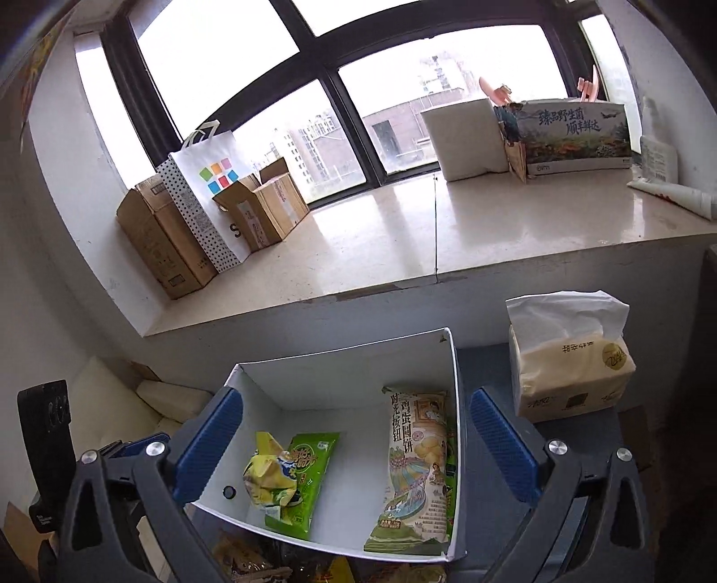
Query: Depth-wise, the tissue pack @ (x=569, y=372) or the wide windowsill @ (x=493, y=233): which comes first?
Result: The tissue pack, I think.
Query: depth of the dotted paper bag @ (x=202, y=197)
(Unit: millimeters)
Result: It's about 635 millimeters away.
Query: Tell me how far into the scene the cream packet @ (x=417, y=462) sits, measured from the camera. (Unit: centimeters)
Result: I'd estimate 22 centimeters.
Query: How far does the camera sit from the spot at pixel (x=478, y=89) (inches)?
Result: Maybe 19 inches.
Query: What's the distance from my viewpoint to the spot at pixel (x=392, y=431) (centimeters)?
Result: Roughly 27 centimeters.
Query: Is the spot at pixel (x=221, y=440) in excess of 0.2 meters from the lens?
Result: No
